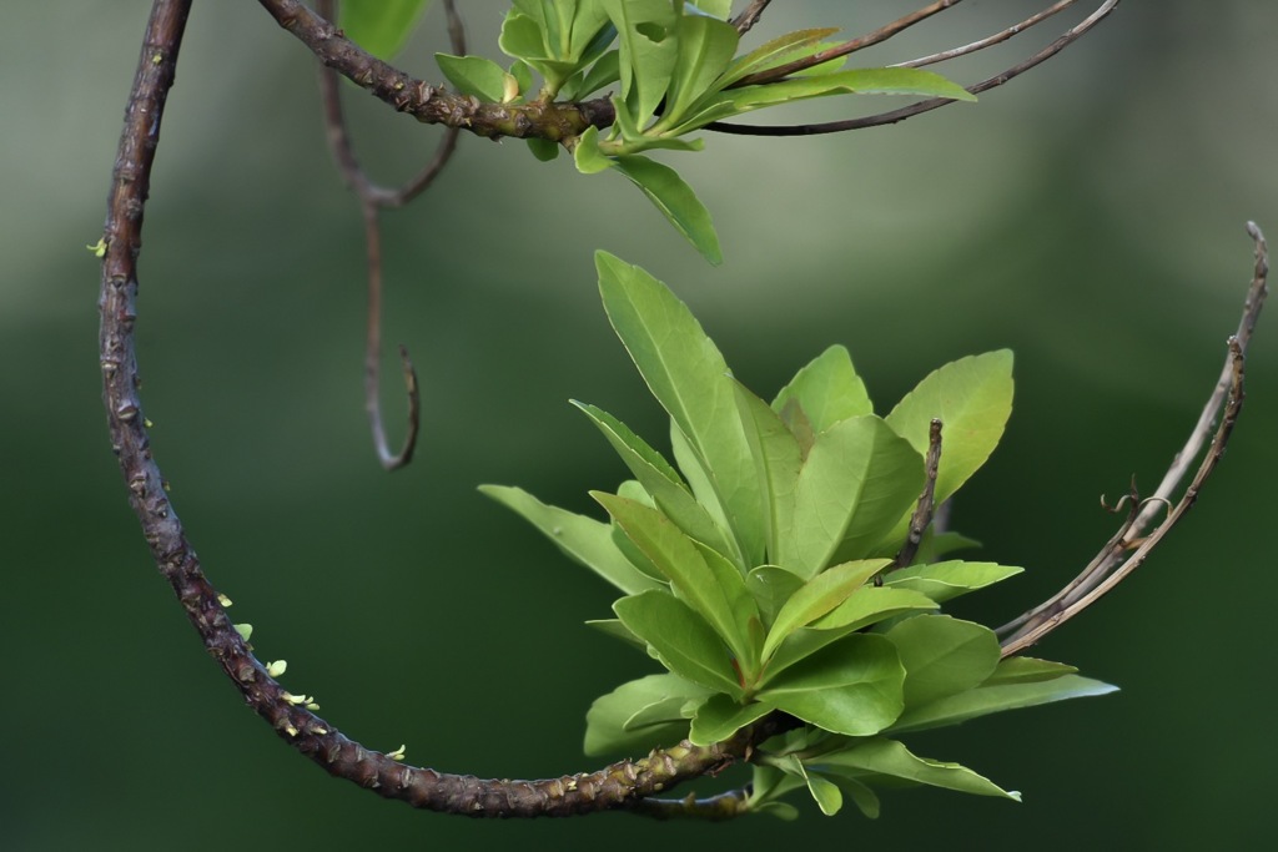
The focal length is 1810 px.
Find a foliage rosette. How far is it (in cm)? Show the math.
Pixel: (794, 564)
Edges: (599, 257), (977, 793)
Span in the image = sqrt((977 - 599)^2 + (793 - 257)^2) = 656 px
Actual span: about 14.2 cm
Depth = focal length * actual span / span in the image = 1810 * 14.2 / 656 = 39.2 cm
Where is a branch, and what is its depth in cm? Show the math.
Pixel: (1147, 510)
Edges: (1009, 655), (1266, 246)
Span in the image = sqrt((1266 - 1009)^2 + (655 - 246)^2) = 483 px
Actual span: about 10.6 cm
Depth = focal length * actual span / span in the image = 1810 * 10.6 / 483 = 39.7 cm
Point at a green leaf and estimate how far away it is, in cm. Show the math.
Pixel: (688, 394)
Edges: (608, 255), (761, 561)
Span in the image = sqrt((761 - 608)^2 + (561 - 255)^2) = 342 px
Actual span: about 7.5 cm
Depth = focal length * actual span / span in the image = 1810 * 7.5 / 342 = 39.7 cm
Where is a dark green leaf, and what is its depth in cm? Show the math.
Pixel: (999, 700)
Edges: (891, 729), (1116, 687)
Span in the image = sqrt((1116 - 891)^2 + (729 - 687)^2) = 229 px
Actual span: about 5.1 cm
Depth = focal length * actual span / span in the image = 1810 * 5.1 / 229 = 40.3 cm
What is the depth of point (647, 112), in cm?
38.2
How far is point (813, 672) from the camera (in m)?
0.389
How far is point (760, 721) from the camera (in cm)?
39.9
